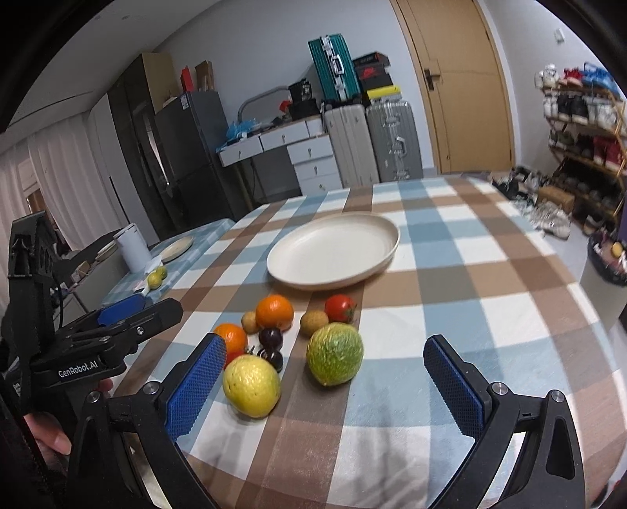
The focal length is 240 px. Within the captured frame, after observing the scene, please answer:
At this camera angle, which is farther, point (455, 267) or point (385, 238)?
point (385, 238)

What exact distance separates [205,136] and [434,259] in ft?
7.478

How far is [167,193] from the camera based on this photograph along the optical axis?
2.229 m

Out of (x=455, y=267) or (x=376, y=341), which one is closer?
(x=376, y=341)

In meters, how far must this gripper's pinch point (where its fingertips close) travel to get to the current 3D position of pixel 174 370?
0.081

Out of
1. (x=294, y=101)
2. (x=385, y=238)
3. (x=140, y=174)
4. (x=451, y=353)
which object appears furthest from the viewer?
(x=140, y=174)

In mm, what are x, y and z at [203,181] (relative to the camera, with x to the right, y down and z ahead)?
(-1173, -866, 1998)

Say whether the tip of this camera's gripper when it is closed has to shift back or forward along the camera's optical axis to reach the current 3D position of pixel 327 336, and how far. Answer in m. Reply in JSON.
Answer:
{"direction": "forward", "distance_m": 0.049}

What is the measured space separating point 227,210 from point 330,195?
1.831 meters

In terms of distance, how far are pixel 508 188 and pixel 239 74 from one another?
8.819 feet

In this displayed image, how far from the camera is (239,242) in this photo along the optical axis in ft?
1.748

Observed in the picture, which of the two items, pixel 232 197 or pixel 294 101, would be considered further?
pixel 232 197

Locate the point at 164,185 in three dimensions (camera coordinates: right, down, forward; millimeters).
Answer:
(-1830, -981, 2181)

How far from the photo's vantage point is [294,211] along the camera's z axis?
605 millimetres

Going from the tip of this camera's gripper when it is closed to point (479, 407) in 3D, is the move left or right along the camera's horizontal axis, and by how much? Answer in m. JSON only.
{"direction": "right", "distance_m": 0.049}

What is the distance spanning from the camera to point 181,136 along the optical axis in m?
1.734

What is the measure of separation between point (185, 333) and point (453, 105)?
8.622 feet

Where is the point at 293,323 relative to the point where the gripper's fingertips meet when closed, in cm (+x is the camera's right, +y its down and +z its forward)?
(-3.6, 2.4, 13.6)

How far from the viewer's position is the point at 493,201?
38.8cm

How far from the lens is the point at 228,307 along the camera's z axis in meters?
0.326

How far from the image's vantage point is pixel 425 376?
171mm

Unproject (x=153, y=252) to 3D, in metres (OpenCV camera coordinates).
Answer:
(-0.956, -0.102, 1.097)

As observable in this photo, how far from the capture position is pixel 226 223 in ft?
3.583

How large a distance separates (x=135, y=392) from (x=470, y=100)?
2.858 metres

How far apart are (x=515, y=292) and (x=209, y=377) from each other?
0.288 m

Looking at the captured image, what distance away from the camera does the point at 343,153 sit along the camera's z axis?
1715mm

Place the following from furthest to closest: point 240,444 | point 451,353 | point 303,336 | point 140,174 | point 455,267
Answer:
point 140,174 → point 455,267 → point 303,336 → point 240,444 → point 451,353
